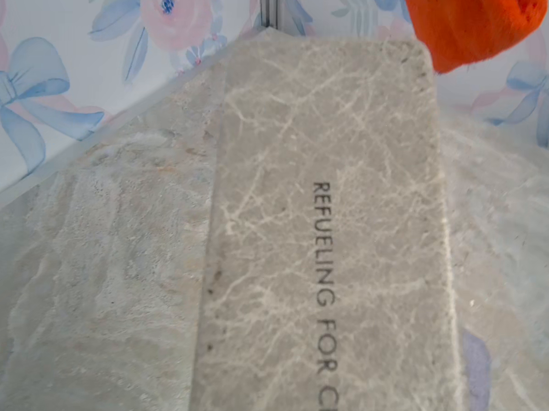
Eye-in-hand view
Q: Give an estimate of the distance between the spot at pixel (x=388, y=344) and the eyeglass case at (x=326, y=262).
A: roughly 1.0 inches
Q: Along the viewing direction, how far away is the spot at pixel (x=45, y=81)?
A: roughly 17.5 inches
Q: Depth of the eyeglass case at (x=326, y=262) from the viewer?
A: roughly 3.3 inches
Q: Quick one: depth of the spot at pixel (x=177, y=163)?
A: roughly 17.9 inches
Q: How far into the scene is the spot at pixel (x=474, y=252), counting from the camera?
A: roughly 14.5 inches
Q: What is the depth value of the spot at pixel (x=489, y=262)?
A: roughly 14.1 inches
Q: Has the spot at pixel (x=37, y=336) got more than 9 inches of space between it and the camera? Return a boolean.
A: true
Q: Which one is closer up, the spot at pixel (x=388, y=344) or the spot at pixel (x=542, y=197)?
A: the spot at pixel (x=388, y=344)
